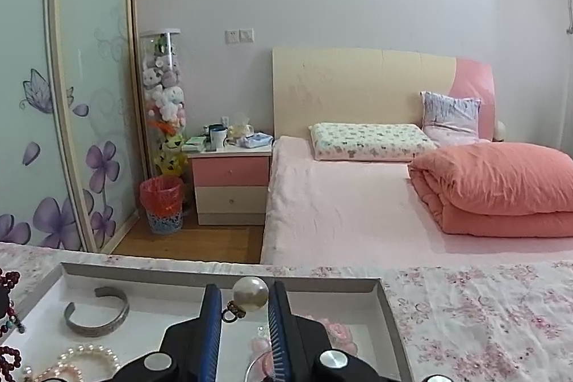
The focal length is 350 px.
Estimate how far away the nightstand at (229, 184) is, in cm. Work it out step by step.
Physical span ≈ 46.8 cm
Edge pixels: (229, 144), (229, 224)
Apparent span = 224 − 144 = 80 px
Depth = focal length × physical span ÷ apparent span = 350 × 46.8 ÷ 80 = 204.7 cm
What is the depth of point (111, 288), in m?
0.336
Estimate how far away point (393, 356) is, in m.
0.230
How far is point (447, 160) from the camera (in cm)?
106.6
